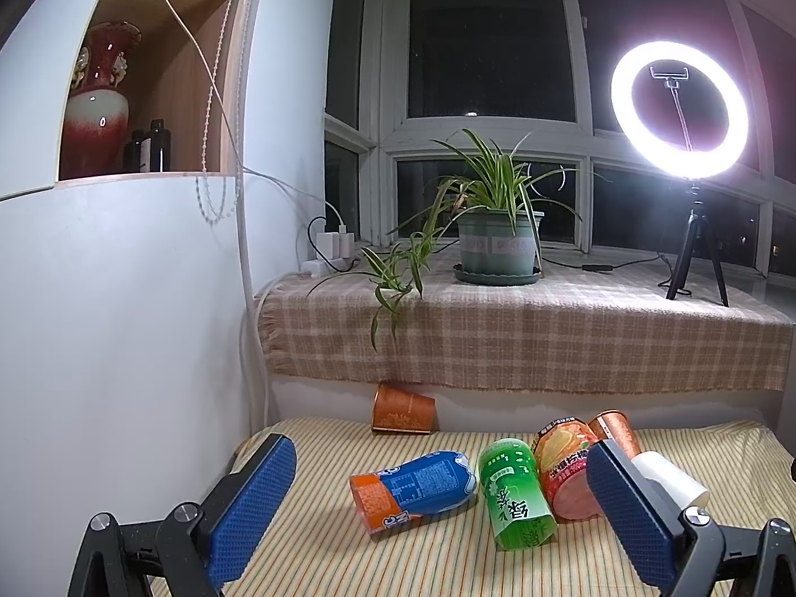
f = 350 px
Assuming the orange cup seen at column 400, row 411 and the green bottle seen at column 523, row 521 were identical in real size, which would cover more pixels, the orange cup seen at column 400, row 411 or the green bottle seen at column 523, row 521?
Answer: the green bottle
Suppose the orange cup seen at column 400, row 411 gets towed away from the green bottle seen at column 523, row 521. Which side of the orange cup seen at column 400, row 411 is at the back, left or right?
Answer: right
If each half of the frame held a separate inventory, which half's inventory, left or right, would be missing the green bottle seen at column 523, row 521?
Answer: left
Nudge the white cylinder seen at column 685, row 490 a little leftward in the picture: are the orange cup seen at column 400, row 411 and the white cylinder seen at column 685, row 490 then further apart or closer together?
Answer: closer together
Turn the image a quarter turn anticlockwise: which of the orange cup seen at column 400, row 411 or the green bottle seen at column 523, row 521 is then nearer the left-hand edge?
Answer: the orange cup
